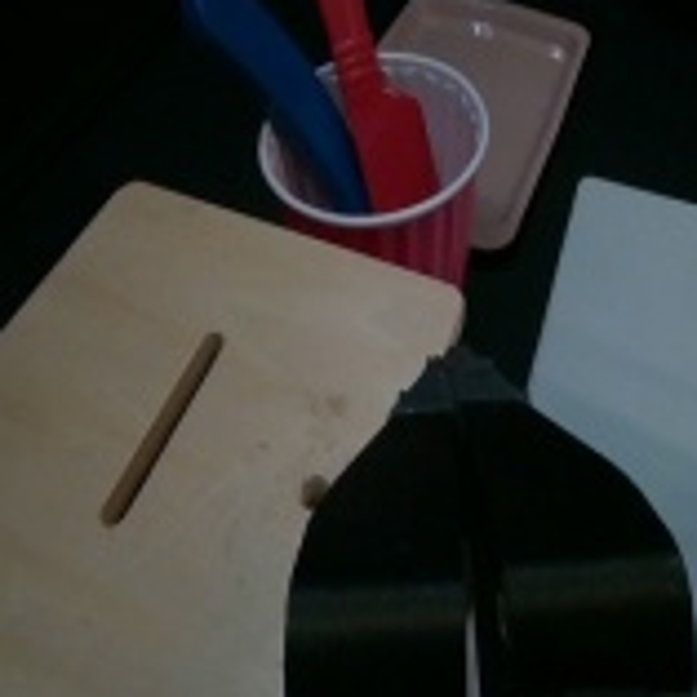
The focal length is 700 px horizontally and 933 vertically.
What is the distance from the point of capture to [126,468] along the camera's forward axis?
21.4cm

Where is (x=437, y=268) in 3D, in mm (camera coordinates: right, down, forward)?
(38, -25, 291)

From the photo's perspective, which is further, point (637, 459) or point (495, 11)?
point (495, 11)

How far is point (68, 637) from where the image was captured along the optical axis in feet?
0.623

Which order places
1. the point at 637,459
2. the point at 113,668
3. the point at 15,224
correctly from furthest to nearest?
the point at 15,224 → the point at 637,459 → the point at 113,668

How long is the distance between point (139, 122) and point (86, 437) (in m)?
0.333

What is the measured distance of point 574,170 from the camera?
0.440 meters

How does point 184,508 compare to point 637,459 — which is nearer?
point 184,508

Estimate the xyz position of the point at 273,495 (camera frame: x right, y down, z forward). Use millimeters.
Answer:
(-21, 31, 205)

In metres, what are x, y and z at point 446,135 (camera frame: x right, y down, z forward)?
(0.046, -0.076, 0.324)

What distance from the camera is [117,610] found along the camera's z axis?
19.2cm

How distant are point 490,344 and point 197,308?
7.05 inches

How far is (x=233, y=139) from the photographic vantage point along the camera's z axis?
1.615 feet

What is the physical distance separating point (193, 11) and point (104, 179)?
9.26 inches

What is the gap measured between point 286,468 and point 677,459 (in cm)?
20.9

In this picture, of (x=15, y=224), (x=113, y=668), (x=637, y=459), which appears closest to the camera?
(x=113, y=668)

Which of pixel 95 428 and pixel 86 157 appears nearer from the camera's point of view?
pixel 95 428

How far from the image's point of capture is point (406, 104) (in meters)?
0.323

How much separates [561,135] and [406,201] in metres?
0.187

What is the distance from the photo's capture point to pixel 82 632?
0.624 feet

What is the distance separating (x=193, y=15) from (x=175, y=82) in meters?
0.280

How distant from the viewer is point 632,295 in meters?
0.377

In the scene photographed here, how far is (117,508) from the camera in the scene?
0.208 m
